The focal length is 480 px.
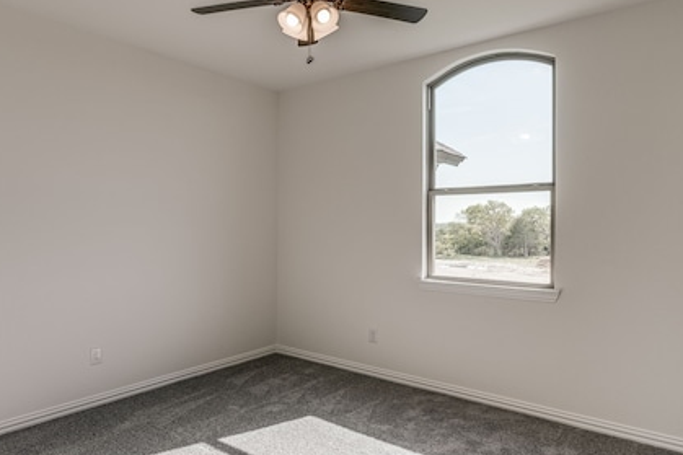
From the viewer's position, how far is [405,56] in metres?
3.86

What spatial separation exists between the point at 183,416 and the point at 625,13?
3798mm

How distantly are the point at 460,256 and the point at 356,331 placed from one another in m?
1.13

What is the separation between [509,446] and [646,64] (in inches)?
94.9

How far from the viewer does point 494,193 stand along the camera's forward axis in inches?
146

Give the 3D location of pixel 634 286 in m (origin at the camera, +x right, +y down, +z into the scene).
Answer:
(1.75, 0.36, 3.11)

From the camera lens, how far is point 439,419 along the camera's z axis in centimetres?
327

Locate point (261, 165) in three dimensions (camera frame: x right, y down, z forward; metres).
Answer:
(-0.80, -0.61, 4.61)

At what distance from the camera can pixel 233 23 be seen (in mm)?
3114

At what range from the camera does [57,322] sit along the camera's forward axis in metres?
3.02

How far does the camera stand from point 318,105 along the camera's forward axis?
4.48 meters

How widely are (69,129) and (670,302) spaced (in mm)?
3917

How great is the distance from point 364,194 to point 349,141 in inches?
20.1

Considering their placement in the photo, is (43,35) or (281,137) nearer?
(43,35)

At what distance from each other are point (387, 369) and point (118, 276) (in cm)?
231

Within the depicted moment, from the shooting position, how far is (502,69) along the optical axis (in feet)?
12.2

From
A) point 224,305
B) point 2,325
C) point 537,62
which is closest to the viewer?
point 2,325

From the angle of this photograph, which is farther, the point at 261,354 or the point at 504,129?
the point at 261,354

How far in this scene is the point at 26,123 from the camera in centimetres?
285

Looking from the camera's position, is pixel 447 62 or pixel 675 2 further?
pixel 447 62

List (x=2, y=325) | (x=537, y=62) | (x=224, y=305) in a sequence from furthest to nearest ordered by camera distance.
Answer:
(x=224, y=305) > (x=537, y=62) > (x=2, y=325)

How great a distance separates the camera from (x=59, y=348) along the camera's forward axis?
3.03 meters

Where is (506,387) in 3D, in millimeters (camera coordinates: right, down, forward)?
(1145, 1136, 3552)
